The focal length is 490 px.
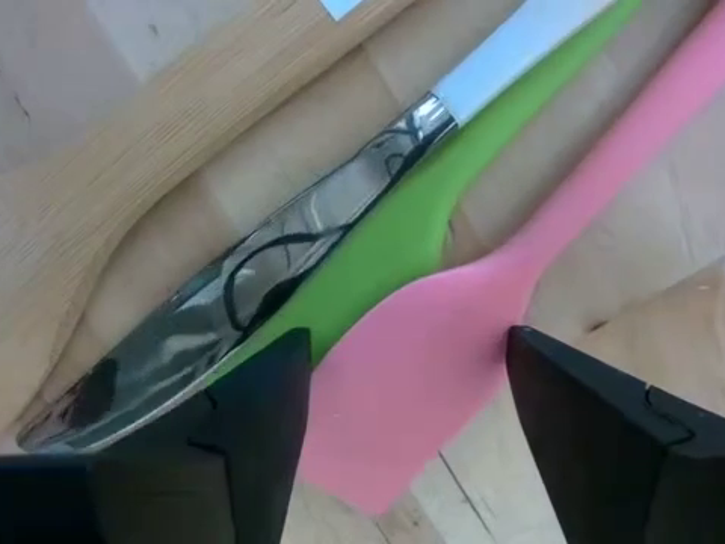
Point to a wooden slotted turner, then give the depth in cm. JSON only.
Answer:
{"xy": [30, 213], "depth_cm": 10.6}

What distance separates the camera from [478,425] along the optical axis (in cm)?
10.9

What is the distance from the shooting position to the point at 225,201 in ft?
0.34

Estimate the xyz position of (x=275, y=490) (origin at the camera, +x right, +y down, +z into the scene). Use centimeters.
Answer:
(-1.4, 3.5, 7.9)

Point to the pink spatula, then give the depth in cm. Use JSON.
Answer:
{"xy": [497, 304], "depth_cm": 10.2}

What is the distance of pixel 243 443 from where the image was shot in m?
0.06

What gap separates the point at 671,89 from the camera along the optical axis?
0.09m

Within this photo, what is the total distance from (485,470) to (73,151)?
0.11 metres

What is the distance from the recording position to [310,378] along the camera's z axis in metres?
0.10

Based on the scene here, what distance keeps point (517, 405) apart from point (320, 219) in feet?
0.18

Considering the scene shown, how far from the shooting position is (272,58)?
0.10 meters

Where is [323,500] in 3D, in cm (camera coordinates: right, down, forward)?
(-0.9, 5.3, 11.4)

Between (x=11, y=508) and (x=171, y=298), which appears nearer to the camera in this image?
(x=11, y=508)

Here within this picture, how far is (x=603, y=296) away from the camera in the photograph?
0.10 metres

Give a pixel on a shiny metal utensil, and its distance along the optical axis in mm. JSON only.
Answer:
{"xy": [242, 319], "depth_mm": 102}

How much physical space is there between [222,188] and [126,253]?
26mm

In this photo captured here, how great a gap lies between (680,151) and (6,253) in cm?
14.3

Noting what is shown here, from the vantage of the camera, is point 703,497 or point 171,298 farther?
point 171,298

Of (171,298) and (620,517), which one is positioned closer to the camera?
(620,517)

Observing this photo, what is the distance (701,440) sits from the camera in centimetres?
6.0
